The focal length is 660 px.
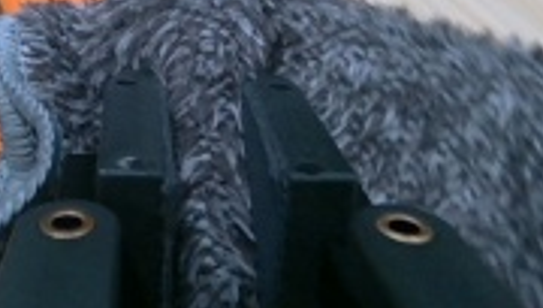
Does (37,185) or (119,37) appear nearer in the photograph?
(37,185)

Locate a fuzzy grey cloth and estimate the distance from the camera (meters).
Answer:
(429,104), 0.091 meters

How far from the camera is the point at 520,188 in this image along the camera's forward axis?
9.4 cm

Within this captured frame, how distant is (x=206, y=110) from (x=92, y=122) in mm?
17

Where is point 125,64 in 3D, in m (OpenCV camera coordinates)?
(-0.023, -0.014, 0.103)

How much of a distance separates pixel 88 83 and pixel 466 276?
58mm

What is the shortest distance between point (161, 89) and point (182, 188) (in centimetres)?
1.5

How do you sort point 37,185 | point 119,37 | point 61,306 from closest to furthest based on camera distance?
point 61,306 → point 37,185 → point 119,37

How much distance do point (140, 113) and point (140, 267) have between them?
22mm

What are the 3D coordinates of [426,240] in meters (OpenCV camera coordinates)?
(0.015, 0.008, 0.073)

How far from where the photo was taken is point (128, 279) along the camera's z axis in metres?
0.075

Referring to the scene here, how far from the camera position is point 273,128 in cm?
8.5

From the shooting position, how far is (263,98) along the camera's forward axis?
0.093 m

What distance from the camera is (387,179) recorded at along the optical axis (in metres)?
0.097

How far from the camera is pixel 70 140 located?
9.0 centimetres

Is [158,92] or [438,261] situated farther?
[158,92]

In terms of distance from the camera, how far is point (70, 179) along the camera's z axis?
0.087 metres

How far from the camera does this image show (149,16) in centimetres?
11.6
